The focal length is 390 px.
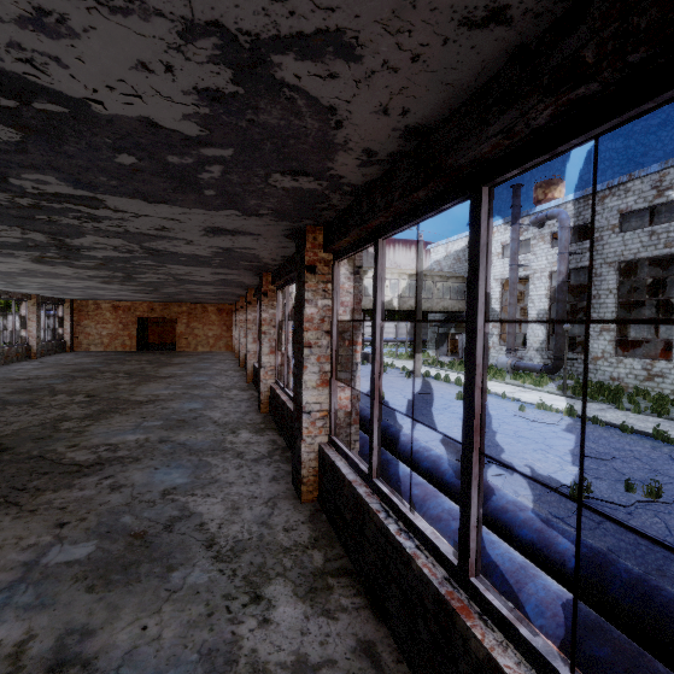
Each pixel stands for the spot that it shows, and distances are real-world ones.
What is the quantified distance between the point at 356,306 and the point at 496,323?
28.3m

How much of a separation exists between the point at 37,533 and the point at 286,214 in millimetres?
3971

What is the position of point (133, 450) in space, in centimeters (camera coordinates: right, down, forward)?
(-327, 182, 611)

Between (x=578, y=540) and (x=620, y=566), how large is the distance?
40cm

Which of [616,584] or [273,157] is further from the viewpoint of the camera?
[616,584]

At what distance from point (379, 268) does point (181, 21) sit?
2096mm

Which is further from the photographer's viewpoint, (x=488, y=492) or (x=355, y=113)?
(x=488, y=492)

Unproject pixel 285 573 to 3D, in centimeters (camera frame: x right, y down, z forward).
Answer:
(-44, 198, 323)

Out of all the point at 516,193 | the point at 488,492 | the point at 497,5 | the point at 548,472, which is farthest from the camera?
the point at 516,193

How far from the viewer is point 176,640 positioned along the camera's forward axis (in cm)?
251

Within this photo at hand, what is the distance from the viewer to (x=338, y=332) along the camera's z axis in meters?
4.42

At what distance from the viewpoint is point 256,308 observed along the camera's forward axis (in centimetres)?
1306

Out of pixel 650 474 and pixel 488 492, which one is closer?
pixel 488 492

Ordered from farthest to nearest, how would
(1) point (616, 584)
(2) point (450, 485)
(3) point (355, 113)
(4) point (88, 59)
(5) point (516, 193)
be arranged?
(5) point (516, 193) > (2) point (450, 485) > (1) point (616, 584) > (3) point (355, 113) > (4) point (88, 59)

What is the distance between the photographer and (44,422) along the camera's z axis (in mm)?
7558

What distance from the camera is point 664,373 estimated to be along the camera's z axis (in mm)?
18905

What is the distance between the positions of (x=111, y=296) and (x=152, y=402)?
12.0 metres

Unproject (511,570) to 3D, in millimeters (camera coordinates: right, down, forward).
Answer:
(1459, 1959, 3262)

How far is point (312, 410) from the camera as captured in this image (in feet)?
14.7

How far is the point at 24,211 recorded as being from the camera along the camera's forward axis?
13.0 feet

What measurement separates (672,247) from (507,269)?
10.9 m

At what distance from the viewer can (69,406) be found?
8.93m

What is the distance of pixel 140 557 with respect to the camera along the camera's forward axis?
337cm
